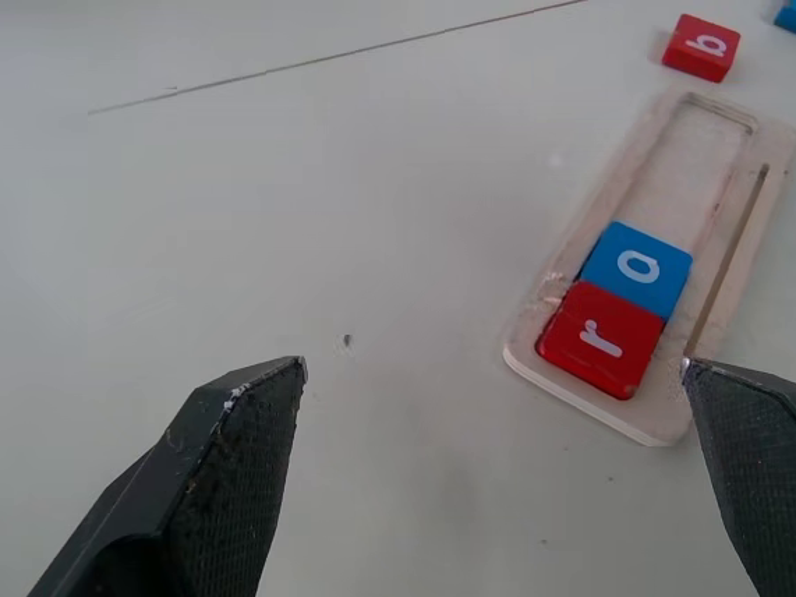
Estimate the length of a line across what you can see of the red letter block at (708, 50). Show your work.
Physical size ≈ 2.7 cm
Opposite edges: (673, 38), (732, 59)
Apparent size = √((732 − 673)² + (59 − 38)²) = 63 px
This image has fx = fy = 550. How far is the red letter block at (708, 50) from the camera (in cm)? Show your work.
Distance = focal length × physical size / apparent size = 550 × 2.7 / 63 = 23.6 cm
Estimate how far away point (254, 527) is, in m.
0.076
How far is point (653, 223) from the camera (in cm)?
19.0
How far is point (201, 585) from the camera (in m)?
0.063
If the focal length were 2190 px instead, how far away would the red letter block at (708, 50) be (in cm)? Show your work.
Distance = focal length × physical size / apparent size = 2190 × 2.7 / 63 = 93.9 cm
